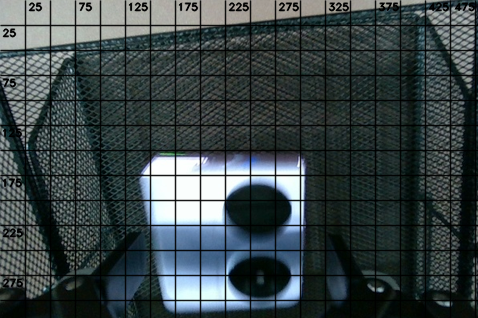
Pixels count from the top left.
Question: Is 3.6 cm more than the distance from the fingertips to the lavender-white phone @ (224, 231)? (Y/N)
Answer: Y

